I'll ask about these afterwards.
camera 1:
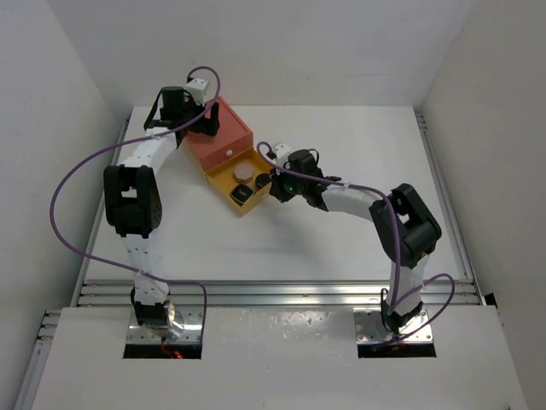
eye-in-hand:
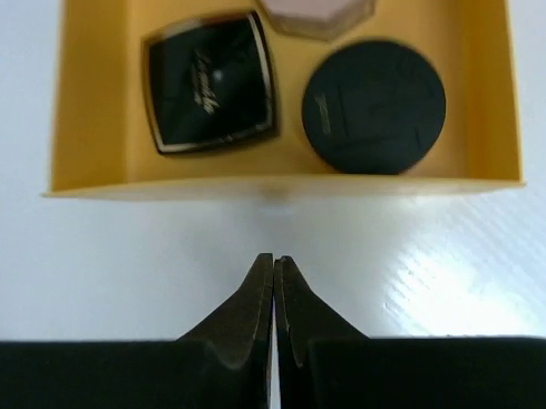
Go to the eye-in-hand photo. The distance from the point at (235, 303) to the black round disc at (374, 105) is 0.117 m.
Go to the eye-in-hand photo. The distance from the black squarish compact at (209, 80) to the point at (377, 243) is 0.112 m.
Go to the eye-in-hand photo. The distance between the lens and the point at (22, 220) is 0.247 m.
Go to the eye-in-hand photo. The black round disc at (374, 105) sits 0.184 m from the camera.
